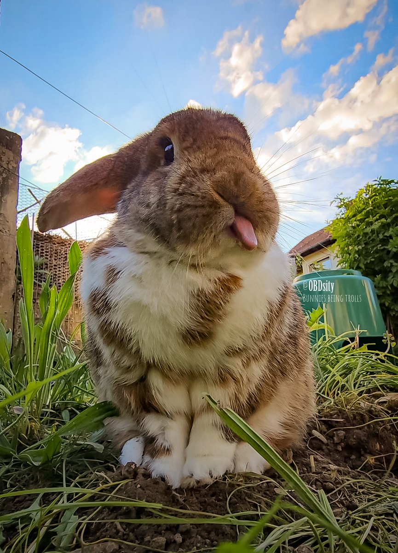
I want to know how far the rabbit at [188, 298] is from the surface at [198, 380]. (Unit: millimeters)
About 74 millimetres, straight-line.

Please give distance of the surface at [387, 431] from the surface at [161, 467]. (Unit: millimeters)
That's roughly 256 millimetres.

What's the extra depth of the surface at [387, 431] beyond the surface at [161, 467] in millimeters?
113 millimetres farther.

Which one is closer up, the surface at [357, 450] or the surface at [198, 380]?
Pretty sure it's the surface at [198, 380].

Quick one: depth of the rabbit at [188, 298] in millimeters?
Around 436 millimetres.

